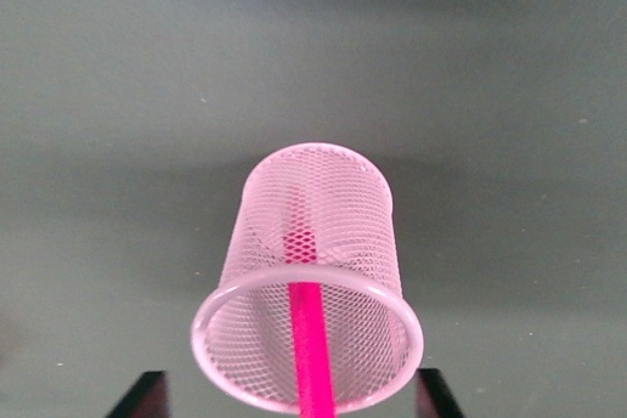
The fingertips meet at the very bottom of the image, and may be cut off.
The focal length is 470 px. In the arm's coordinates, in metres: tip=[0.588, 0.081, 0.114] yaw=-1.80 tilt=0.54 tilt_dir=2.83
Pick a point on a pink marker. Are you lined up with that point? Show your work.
Pink marker: pixel (311, 366)
Where the gripper would land: (302, 323)
Error right in the image ≈ 0.003 m
Error up in the image ≈ -0.014 m
Image right, in the arm's axes = (cos(yaw), sin(yaw)) = (cos(-1.80), sin(-1.80)) = (-0.227, -0.974)
Image up, in the arm's axes = (-sin(yaw), cos(yaw)) = (0.974, -0.227)
Move = error right · image right + error up · image up = 0.003 · (-0.227, -0.974) + (-0.014) · (0.974, -0.227) = (-0.014, 0.000) m
Goal = tip + move = (0.588, 0.081) + (-0.014, 0.000) = (0.574, 0.081) m
Length of the move = √((-0.014)² + 0.000²) = 0.014 m
Lined up (within 0.02 m)? 0.014 < 0.02, so yes
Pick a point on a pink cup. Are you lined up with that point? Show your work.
Pink cup: pixel (332, 208)
Where the gripper would land: (302, 323)
Error right in the image ≈ 0.012 m
Error up in the image ≈ 0.039 m
Image right, in the arm's axes = (cos(yaw), sin(yaw)) = (cos(-1.80), sin(-1.80)) = (-0.227, -0.974)
Image up, in the arm's axes = (-sin(yaw), cos(yaw)) = (0.974, -0.227)
Move = error right · image right + error up · image up = 0.012 · (-0.227, -0.974) + 0.039 · (0.974, -0.227) = (0.035, -0.021) m
Goal = tip + move = (0.588, 0.081) + (0.035, -0.021) = (0.623, 0.060) m
Length of the move = √(0.035² + (-0.021)²) = 0.041 m
Lined up (within 0.02 m)? 0.041 ≥ 0.02, so no
